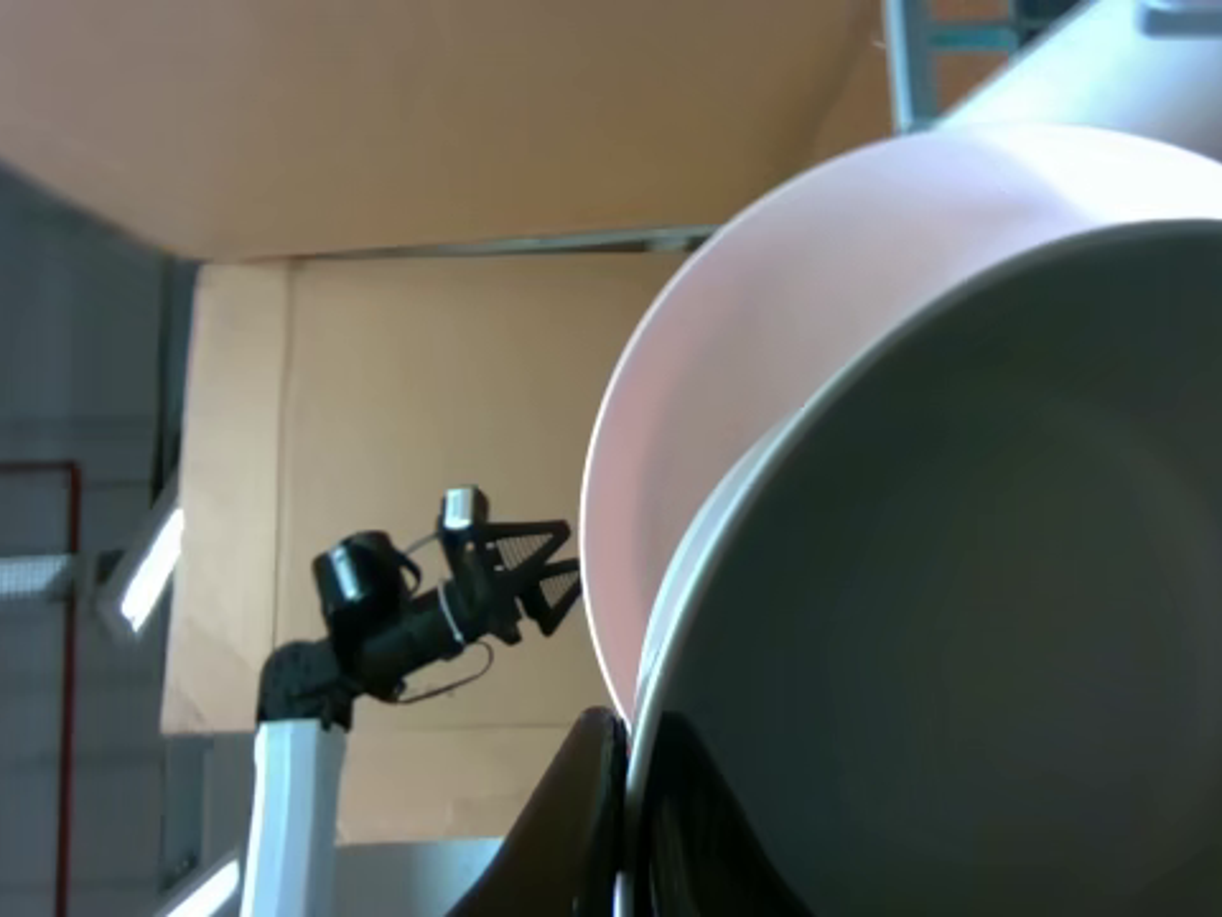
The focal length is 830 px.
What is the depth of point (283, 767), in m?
0.624
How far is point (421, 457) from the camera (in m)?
1.180
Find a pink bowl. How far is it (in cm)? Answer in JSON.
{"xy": [933, 205], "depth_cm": 19.8}
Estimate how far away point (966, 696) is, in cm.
14.3
